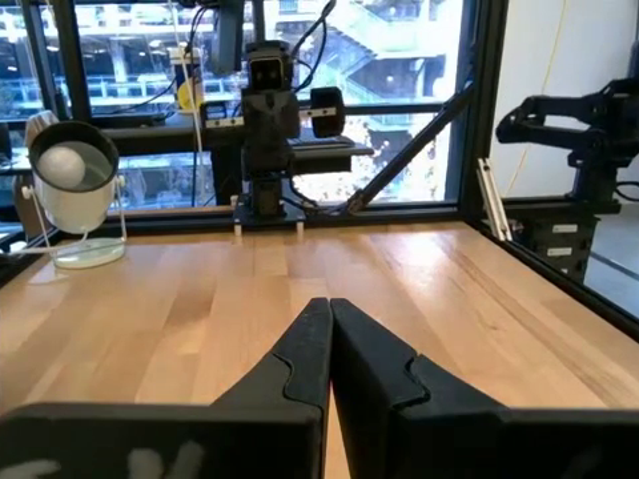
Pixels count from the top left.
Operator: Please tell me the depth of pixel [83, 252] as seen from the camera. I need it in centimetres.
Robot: 63.1 cm
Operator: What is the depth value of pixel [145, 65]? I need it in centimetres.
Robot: 291.7 cm
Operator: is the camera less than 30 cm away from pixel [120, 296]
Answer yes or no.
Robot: no
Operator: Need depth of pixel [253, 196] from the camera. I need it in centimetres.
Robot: 74.4 cm
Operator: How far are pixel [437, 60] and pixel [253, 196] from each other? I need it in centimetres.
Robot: 269.5 cm
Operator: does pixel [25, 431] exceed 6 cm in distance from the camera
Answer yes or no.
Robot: no
